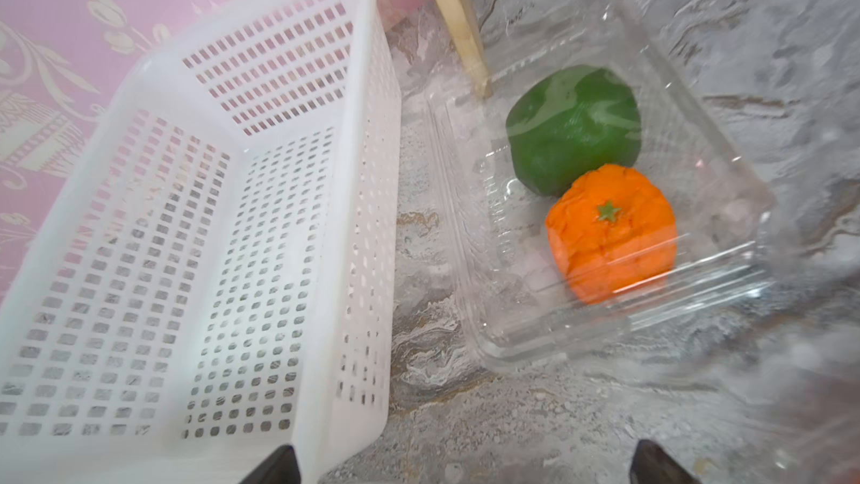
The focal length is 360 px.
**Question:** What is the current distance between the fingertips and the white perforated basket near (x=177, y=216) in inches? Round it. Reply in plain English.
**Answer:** I estimate 14 inches.

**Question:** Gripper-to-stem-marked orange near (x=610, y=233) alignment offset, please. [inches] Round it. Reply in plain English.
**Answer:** The move is 3 inches right and 1 inch up.

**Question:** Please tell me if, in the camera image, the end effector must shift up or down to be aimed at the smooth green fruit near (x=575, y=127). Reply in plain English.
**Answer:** Up from the camera's view.

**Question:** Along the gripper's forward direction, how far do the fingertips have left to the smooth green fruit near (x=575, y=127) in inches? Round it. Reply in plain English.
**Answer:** 5 inches from the fingertips.

